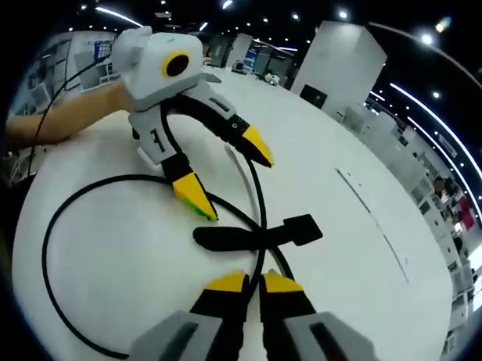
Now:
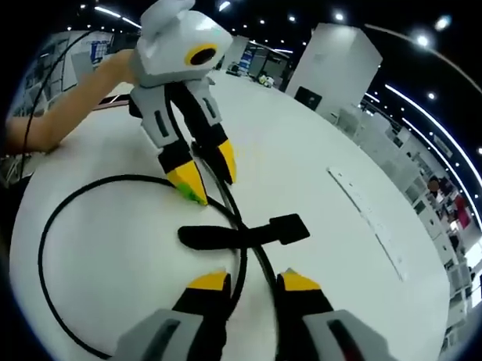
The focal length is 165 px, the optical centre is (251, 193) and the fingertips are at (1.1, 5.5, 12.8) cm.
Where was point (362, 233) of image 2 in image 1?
[370, 233]
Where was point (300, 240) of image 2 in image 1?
[313, 241]
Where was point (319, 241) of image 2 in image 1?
[331, 241]
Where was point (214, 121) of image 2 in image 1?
[229, 114]
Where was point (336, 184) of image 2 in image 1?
[345, 183]
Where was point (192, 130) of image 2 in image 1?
[208, 125]
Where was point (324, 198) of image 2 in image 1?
[334, 198]
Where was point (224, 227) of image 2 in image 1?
[241, 228]
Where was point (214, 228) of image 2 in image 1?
[231, 229]
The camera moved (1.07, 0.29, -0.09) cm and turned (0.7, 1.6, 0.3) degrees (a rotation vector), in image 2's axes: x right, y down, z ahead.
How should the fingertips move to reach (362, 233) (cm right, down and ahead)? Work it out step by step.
Match in image 1: (370, 233)
Lens distortion: too large to triangulate
Estimated depth ≈ 22.4 cm
Right of the camera ≈ 18.6 cm
Down from the camera ≈ 6.7 cm
From the fingertips = (right, down, depth) - fingertips = (18.6, 6.7, 22.4) - (1.1, 5.5, 12.8) = (17.5, 1.2, 9.6) cm
If I closed now, would that point be between the fingertips? no
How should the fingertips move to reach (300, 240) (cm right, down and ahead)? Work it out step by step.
Match in image 1: (313, 241)
Lens distortion: small
With the camera's turn undone = (313, 241) rotated by (-0.7, -1.6, -0.3) degrees = (308, 242)
Disparity in x = 308 - 300 = 8 px, too small to triangulate
Estimated depth ≈ 17.5 cm
Right of the camera ≈ 5.5 cm
Down from the camera ≈ 5.3 cm
From the fingertips = (right, down, depth) - fingertips = (5.5, 5.3, 17.5) - (1.1, 5.5, 12.8) = (4.4, -0.2, 4.7) cm
If I closed now, would that point be between the fingertips? no
